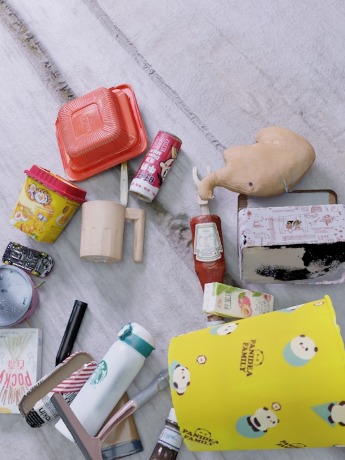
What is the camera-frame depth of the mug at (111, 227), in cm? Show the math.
Opposite edges: (80, 230), (144, 230)
Physical span across the view ≈ 12.1 cm
Span in pixels = 144 - 80 = 64 px
Focal length ≈ 590 px
Distance = focal length · physical span / span in pixels = 590 · 12.1 / 64 = 111.5 cm
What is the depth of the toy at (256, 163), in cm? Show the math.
Opposite edges: (201, 199), (306, 139)
Physical span across the view ≈ 21.3 cm
Span in pixels = √((306 - 201)² + (199 - 139)²) = 121 px
Distance = focal length · physical span / span in pixels = 590 · 21.3 / 121 = 103.9 cm
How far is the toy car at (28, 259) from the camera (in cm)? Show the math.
Opposite edges: (4, 251), (52, 269)
Physical span across the view ≈ 10.1 cm
Span in pixels = √((52 - 4)² + (269 - 251)²) = 51 px
Distance = focal length · physical span / span in pixels = 590 · 10.1 / 51 = 116.8 cm
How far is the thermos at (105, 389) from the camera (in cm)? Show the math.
Opposite edges: (145, 328), (69, 439)
Physical span across the view ≈ 23.3 cm
Span in pixels = √((145 - 69)² + (439 - 328)²) = 135 px
Distance = focal length · physical span / span in pixels = 590 · 23.3 / 135 = 101.8 cm
